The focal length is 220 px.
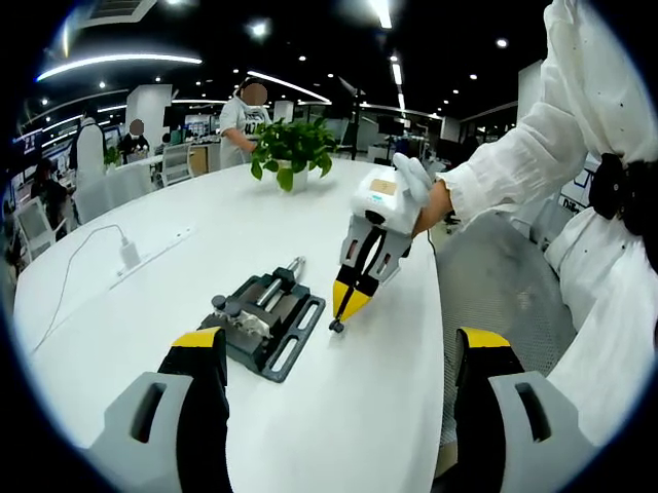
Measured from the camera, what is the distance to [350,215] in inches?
26.29

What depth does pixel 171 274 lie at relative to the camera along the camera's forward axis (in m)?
0.32

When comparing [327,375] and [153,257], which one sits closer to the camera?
[327,375]

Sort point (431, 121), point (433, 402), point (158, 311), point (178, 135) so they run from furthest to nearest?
point (431, 121) > point (178, 135) > point (158, 311) > point (433, 402)

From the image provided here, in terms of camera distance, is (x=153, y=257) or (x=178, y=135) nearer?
(x=153, y=257)

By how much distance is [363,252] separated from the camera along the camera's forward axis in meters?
0.27

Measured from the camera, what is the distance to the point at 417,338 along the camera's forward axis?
0.27m

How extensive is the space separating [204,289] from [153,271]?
14.3 cm

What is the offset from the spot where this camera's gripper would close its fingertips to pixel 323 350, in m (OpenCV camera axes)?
(-0.022, 0.081, 0.132)

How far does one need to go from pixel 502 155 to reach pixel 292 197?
67.4cm

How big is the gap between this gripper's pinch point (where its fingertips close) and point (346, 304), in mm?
139

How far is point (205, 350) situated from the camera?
0.07 meters

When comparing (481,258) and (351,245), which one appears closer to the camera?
(351,245)

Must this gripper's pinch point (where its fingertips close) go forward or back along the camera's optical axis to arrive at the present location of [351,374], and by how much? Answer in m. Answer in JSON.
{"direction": "forward", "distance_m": 0.104}

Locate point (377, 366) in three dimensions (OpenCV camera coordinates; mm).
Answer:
(49, 156, 232)

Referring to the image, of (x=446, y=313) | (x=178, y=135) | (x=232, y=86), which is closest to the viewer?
(x=446, y=313)

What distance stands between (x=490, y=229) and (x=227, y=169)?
1.39 metres

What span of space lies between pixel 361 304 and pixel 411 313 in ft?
0.39

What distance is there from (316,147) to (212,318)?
0.67 meters

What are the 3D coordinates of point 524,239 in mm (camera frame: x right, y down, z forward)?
(307, 1, 259)

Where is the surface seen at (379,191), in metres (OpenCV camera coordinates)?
(0.041, -0.046, 0.205)

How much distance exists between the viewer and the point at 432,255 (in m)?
0.49

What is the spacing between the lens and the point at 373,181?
21.3 cm

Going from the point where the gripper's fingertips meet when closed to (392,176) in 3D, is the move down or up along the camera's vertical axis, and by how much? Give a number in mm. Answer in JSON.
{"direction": "up", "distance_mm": 123}

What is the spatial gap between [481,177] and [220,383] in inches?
13.57

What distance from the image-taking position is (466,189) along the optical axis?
0.26 meters

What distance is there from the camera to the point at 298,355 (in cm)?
23.5
